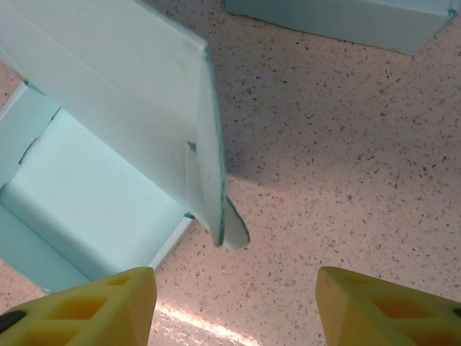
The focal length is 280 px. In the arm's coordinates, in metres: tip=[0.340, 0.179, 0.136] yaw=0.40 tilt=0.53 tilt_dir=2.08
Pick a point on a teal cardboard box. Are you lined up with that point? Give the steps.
Teal cardboard box: pixel (75, 169)
Where the gripper would land: (245, 232)
Offset right in the image ≈ -0.137 m
Offset up in the image ≈ 0.051 m
Image right, in the arm's axes = (cos(yaw), sin(yaw)) = (cos(0.40), sin(0.40)) = (0.921, 0.389)
Image up, in the arm's axes = (-sin(yaw), cos(yaw)) = (-0.389, 0.921)
Move = offset right × image right + offset up × image up = -0.137 × (0.921, 0.389) + 0.051 × (-0.389, 0.921) = (-0.146, -0.006) m
Target = tip + move = (0.340, 0.179) + (-0.146, -0.006) = (0.194, 0.173) m
Length of the move = √((-0.146)² + (-0.006)²) = 0.146 m
Lined up (within 0.02 m)? 0.146 ≥ 0.02, so no
